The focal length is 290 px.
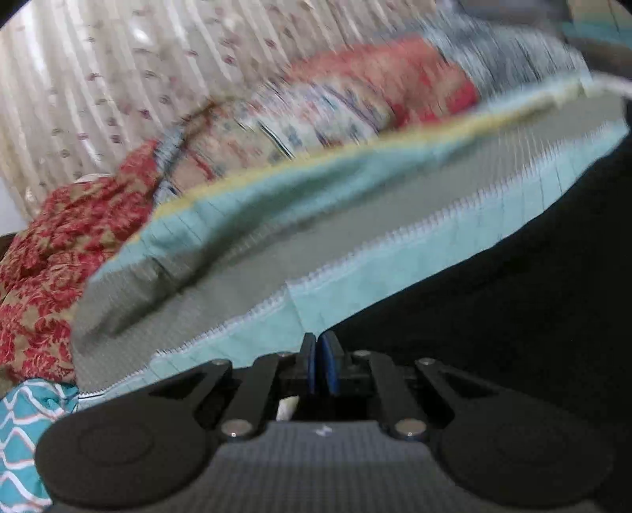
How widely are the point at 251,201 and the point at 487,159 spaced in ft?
1.122

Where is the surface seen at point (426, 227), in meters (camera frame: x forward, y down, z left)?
(0.315, -0.050, -0.116)

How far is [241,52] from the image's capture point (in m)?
0.794

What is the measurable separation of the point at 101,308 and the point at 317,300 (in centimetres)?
40.8

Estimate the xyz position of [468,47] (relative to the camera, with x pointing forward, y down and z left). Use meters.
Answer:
(0.448, -0.494, -0.320)

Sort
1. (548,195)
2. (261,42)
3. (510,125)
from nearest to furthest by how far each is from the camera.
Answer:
1. (548,195)
2. (510,125)
3. (261,42)

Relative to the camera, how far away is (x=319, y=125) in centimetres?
41.2

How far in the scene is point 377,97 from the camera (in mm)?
406

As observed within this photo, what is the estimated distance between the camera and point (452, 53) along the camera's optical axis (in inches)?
17.33

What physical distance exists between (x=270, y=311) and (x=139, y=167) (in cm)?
56.9

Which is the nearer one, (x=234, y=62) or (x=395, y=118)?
(x=395, y=118)

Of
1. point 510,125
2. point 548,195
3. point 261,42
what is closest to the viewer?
point 548,195

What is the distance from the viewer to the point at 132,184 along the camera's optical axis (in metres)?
0.590

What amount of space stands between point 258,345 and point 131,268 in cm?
30.5

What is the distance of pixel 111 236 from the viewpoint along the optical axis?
1.796ft

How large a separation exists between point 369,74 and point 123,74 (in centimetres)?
90.5

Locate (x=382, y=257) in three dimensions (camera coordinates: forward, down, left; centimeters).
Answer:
(31.0, -1.5, -6.4)

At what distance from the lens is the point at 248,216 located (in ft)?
1.337

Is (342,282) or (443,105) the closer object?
(342,282)

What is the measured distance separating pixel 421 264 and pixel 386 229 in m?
0.073

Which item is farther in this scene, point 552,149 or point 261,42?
point 261,42

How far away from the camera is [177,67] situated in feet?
2.448

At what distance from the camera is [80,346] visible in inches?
15.40
